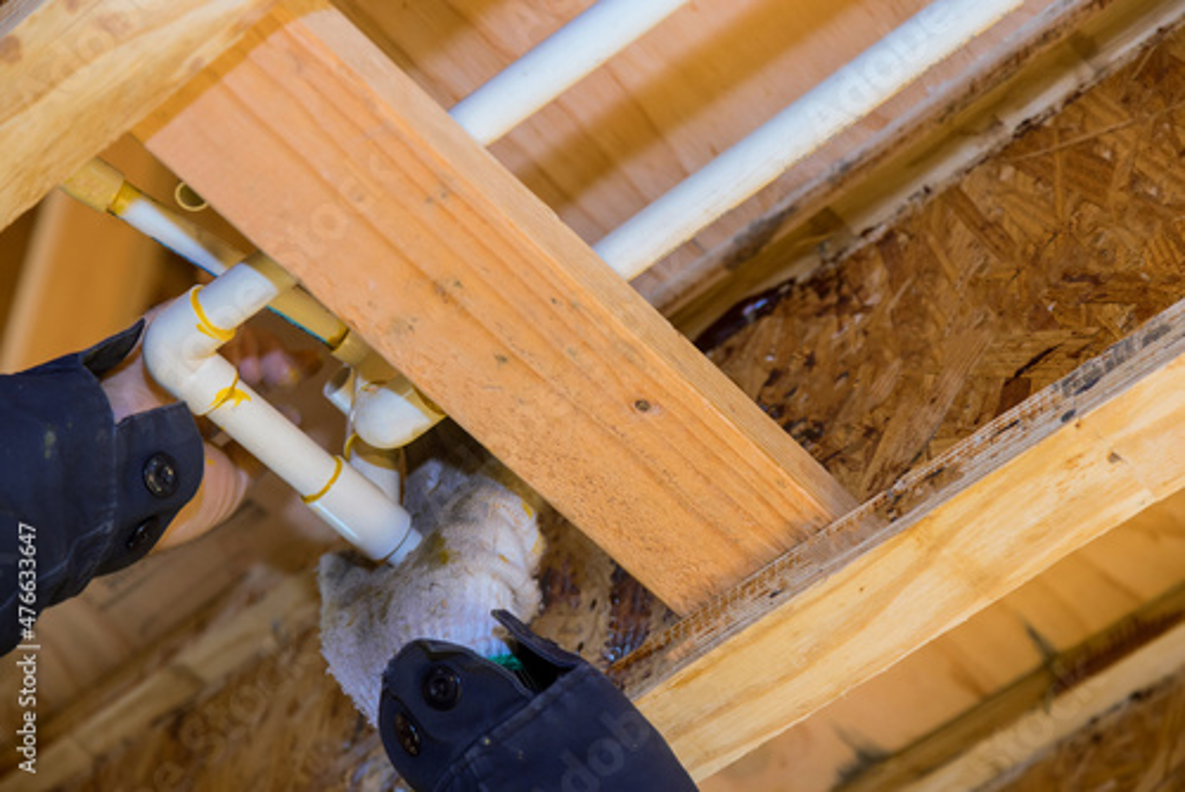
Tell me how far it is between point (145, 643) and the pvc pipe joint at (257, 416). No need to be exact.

10 in

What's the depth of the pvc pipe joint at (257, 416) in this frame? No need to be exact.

31 in

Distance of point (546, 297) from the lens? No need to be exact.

27 in

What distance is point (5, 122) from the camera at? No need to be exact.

24 in

